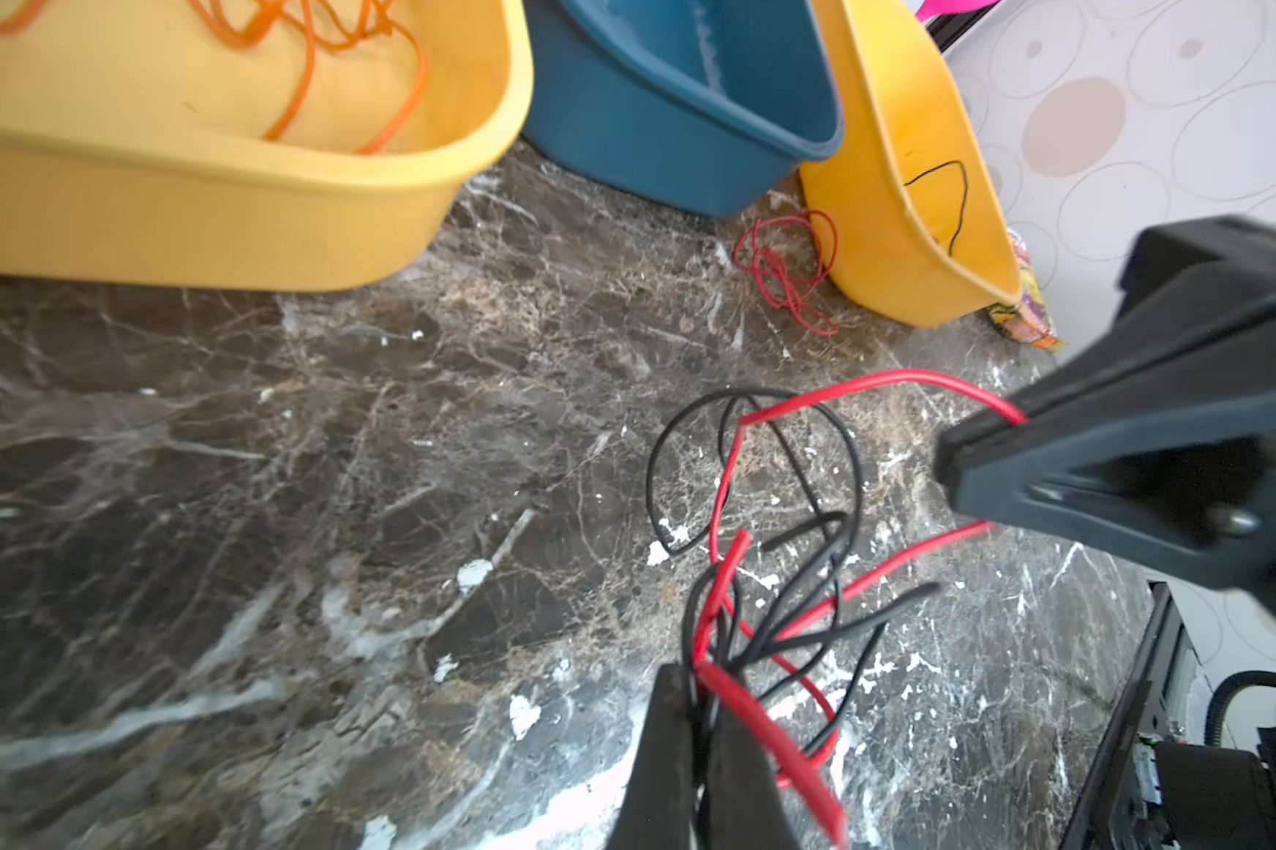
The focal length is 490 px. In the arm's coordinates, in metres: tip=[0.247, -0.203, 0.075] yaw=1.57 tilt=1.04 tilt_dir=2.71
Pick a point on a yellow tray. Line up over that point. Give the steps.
Yellow tray: at (148, 189)
Where the gripper would land: (551, 682)
Gap right in the image: about -0.101 m
Gap up in the image: about 0.075 m
Image right, in the arm's axes = (cos(yaw), sin(yaw)) = (cos(1.57), sin(1.57)) = (0.001, 1.000)
Image up, in the arm's axes = (-sin(yaw), cos(yaw)) = (-1.000, 0.001)
Move = gap right * image right + gap up * image up = -0.101 * (0.001, 1.000) + 0.075 * (-1.000, 0.001) = (-0.075, -0.101) m
Goal = tip + move = (0.247, -0.203) + (-0.075, -0.101) = (0.172, -0.304) m
Length of the move = sqrt((-0.075)^2 + (-0.101)^2) = 0.126 m
Lined up before moving (within 0.02 m)? 0.126 >= 0.02, so no
